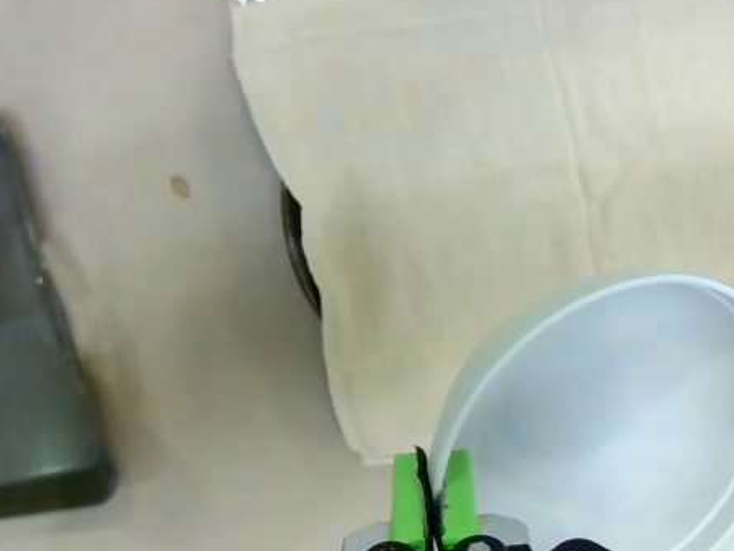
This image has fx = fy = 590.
Prompt: Which of these two is further from the camera: the spot at (633, 497), the spot at (0, 56)?
A: the spot at (633, 497)
B: the spot at (0, 56)
Response: B: the spot at (0, 56)

Prompt: Looking at this photo, what's the depth of the spot at (43, 12)?
A: 32.5 cm
B: 16.7 cm
C: 63.1 cm
Response: A: 32.5 cm

Prompt: Find out if the spot at (447, 159) is farther than 60 cm from the camera
A: No
B: Yes
Response: A: No

Prompt: Compute the depth of the spot at (716, 522) in camera coordinates.
A: 25.7 cm
B: 39.5 cm
C: 16.7 cm
Response: C: 16.7 cm

Prompt: Quick one: depth of the spot at (167, 38)?
A: 16.5 cm
B: 7.9 cm
C: 72.8 cm
D: 34.7 cm
Response: D: 34.7 cm

Prompt: please estimate depth for the spot at (192, 80)
A: 67.2 cm
B: 18.8 cm
C: 9.9 cm
D: 35.5 cm
Response: D: 35.5 cm

